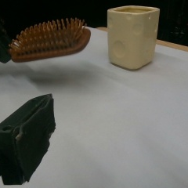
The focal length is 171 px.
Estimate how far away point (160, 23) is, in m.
1.573
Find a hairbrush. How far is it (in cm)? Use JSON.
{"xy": [48, 38], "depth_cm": 26.2}
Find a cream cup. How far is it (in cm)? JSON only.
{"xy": [132, 35], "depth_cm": 30.4}
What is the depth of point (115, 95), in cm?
28.1
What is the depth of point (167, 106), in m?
0.251
